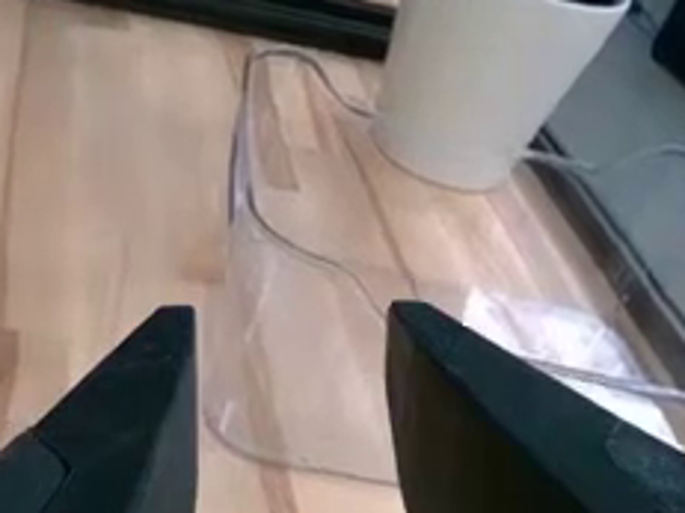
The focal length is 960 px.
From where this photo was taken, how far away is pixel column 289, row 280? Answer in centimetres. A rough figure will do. 36 cm
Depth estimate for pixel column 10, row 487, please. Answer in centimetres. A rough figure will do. 6 cm
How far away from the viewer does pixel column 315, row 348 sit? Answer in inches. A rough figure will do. 15 in
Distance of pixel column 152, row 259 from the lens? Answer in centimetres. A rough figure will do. 46 cm
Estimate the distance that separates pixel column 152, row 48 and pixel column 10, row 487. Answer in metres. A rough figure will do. 0.61 m
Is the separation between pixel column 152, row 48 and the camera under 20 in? nope
